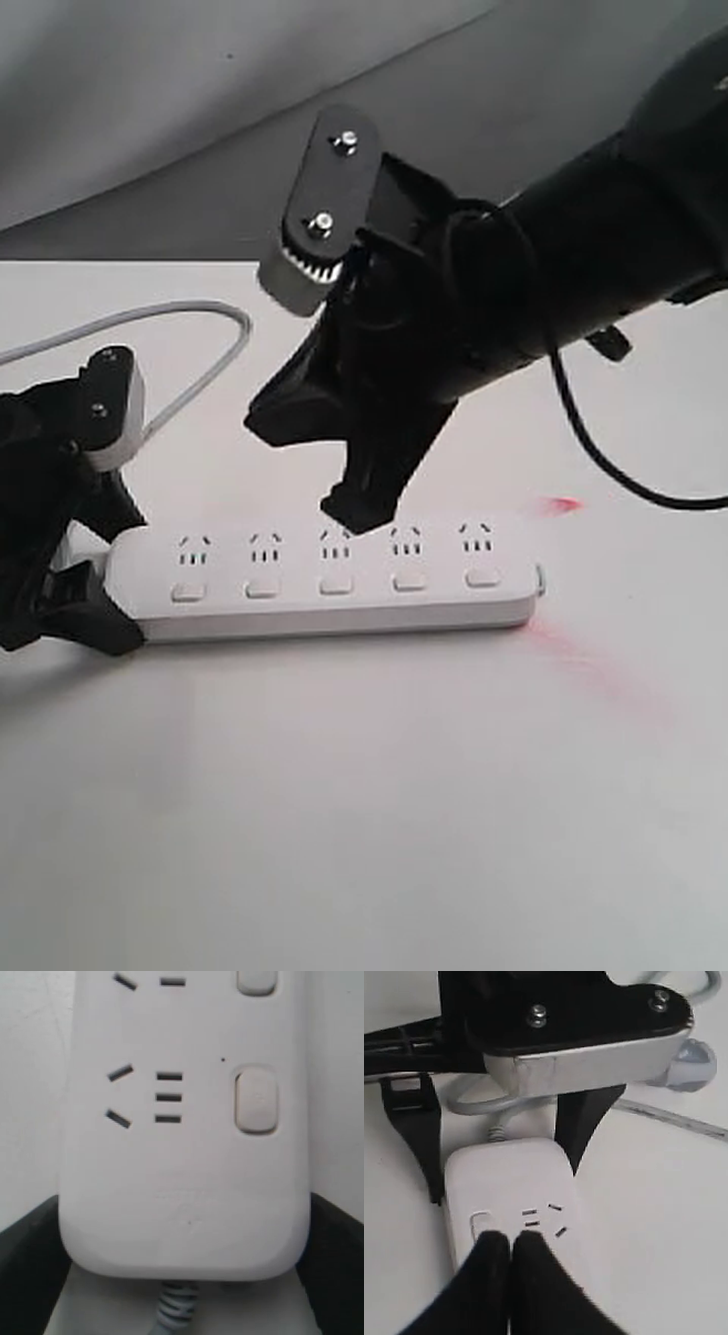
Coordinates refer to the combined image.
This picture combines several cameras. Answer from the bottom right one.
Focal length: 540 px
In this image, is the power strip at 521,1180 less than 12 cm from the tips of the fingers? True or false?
False

